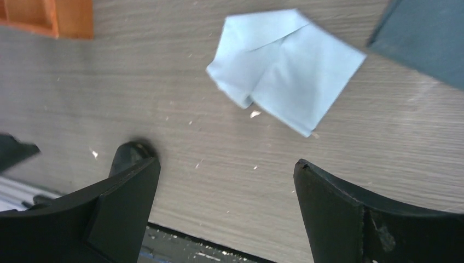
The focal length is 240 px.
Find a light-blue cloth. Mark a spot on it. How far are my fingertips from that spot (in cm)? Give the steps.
Where the fingertips would meet: pixel (224, 163), depth ≈ 14.9 cm
Light-blue cloth: pixel (282, 67), depth ≈ 22.4 cm
Forward = object depth − fingertip depth = 22.4 − 14.9 = 7.5 cm
Right of the fingertips ≈ 5.4 cm
Down from the fingertips ≈ -8.2 cm
Straight-line distance = √(forward² + right² + down²) = √(7.5² + 5.4² + (-8.2)²) = 12.4 cm
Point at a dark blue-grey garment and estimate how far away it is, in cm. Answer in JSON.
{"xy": [418, 35], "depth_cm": 17.9}
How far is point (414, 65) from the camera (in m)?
0.188
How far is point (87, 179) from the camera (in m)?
0.410
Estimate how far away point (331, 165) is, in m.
0.239
